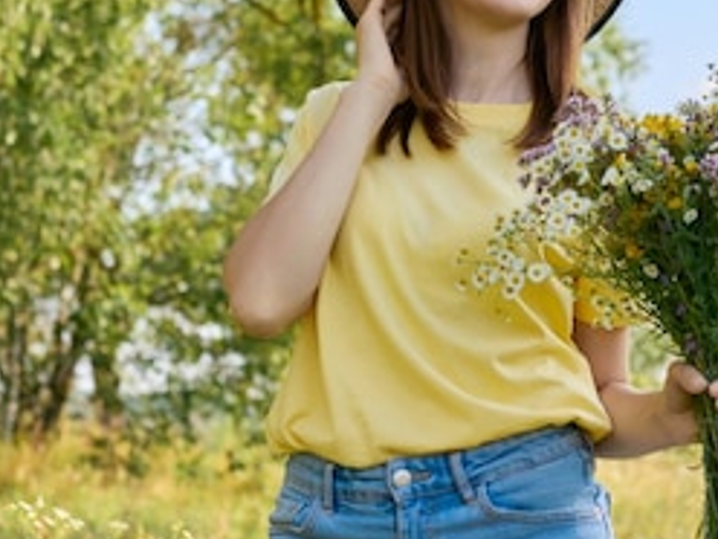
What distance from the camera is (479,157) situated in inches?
111

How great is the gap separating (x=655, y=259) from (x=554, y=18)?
1.88 feet

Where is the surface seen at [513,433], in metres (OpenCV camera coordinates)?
(0.22, 0.24, 2.60)

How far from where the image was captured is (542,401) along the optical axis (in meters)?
2.63

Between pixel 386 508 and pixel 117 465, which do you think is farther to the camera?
pixel 117 465

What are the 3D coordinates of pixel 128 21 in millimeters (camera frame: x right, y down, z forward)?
(-1739, -1882, 13800)

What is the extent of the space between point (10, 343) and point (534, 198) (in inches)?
500

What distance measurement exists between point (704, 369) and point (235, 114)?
12478 mm

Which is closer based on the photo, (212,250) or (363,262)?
(363,262)

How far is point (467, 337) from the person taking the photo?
8.67ft

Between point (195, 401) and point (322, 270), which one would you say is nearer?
point (322, 270)

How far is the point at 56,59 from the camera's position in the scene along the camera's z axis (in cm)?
1360

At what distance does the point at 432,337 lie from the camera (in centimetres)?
265

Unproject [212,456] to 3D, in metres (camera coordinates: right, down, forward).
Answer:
(-1.20, 1.54, 15.25)

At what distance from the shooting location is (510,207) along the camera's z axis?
107 inches

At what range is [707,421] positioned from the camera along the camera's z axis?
8.72ft

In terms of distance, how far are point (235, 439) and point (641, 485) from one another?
4818mm

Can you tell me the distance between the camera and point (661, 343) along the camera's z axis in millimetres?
2796

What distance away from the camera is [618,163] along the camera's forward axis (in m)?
2.56

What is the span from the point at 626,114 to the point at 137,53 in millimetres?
12366

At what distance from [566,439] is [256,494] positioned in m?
10.5
